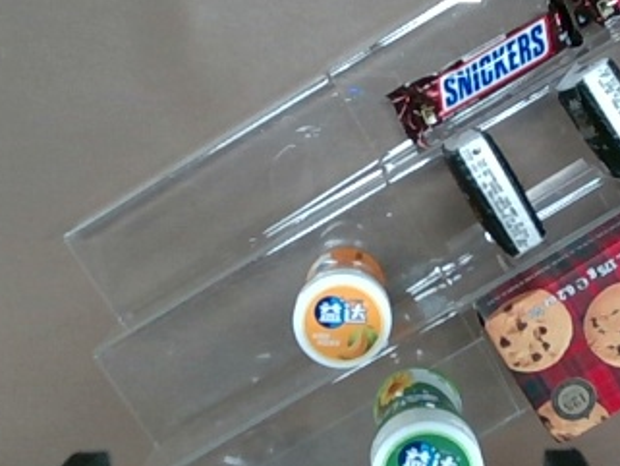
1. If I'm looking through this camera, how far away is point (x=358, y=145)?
About 0.580 m
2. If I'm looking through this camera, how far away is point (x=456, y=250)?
About 0.580 m
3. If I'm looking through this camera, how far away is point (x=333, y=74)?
About 0.566 m
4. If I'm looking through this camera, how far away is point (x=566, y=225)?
About 0.563 m
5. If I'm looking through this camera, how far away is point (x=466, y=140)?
About 0.417 m
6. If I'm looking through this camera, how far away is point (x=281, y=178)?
About 0.584 m
